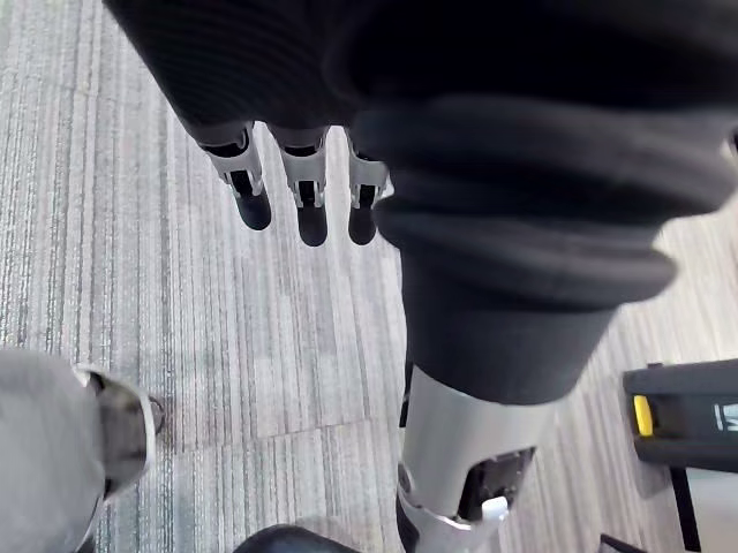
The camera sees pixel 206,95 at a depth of 7.0 centimeters.
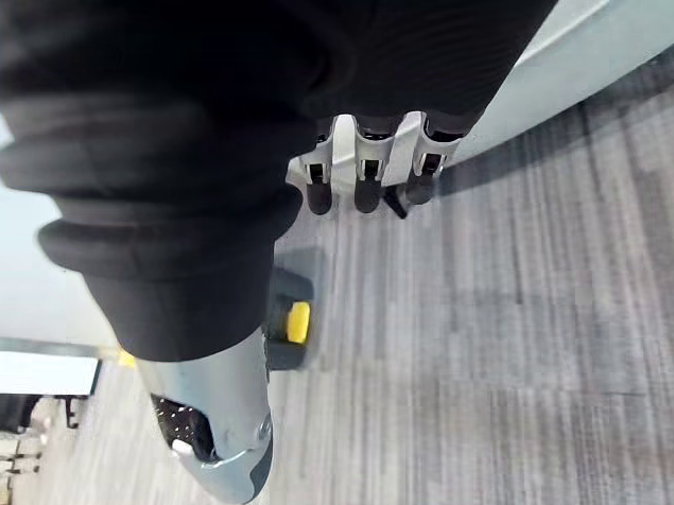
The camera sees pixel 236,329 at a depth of 12.9 centimeters.
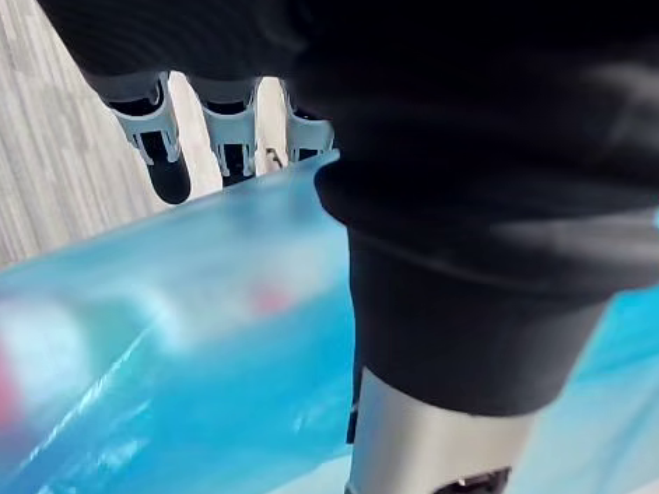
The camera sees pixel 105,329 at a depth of 9.7 centimeters.
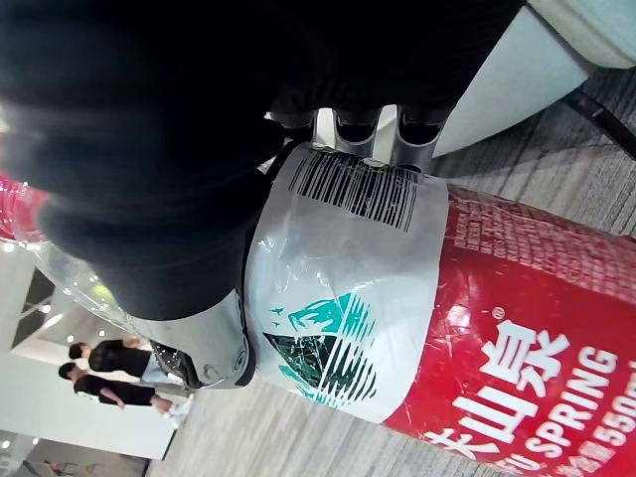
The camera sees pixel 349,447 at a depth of 68.9 centimeters.
